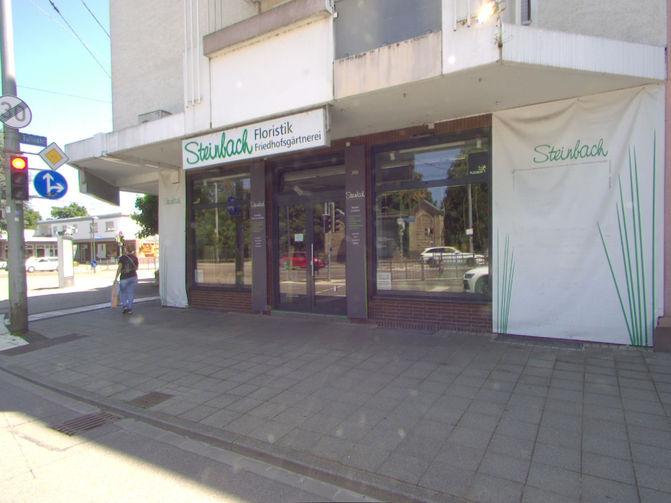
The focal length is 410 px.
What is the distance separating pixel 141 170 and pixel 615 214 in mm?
9920

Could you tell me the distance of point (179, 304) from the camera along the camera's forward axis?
32.8 feet

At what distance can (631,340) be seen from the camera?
532cm

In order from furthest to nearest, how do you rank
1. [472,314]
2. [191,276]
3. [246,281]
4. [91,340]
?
[191,276], [246,281], [91,340], [472,314]

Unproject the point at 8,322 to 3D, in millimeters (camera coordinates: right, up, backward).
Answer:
(-7435, -1549, -9475)

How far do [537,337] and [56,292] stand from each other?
1674 centimetres

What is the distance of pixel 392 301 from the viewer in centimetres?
718

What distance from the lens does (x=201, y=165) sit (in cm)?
718

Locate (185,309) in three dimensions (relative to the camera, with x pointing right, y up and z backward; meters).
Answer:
(-3.57, -1.31, -9.81)

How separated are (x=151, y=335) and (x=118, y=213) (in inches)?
2297

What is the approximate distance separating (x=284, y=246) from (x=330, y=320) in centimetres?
208

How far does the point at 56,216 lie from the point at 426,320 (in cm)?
9036

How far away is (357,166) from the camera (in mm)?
7333

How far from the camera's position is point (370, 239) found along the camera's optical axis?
737 centimetres

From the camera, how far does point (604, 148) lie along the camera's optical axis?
5.50 meters

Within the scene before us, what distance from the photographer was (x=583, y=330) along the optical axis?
18.5 ft

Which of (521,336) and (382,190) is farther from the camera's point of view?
(382,190)

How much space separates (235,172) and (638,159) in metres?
7.30

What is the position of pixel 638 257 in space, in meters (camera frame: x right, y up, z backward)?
(3.96, -0.08, -5.31)

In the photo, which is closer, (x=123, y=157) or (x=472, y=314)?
(x=472, y=314)

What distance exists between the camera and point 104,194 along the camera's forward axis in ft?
37.0

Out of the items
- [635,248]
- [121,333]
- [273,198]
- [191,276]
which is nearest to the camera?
[635,248]

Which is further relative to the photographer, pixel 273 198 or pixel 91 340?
pixel 273 198
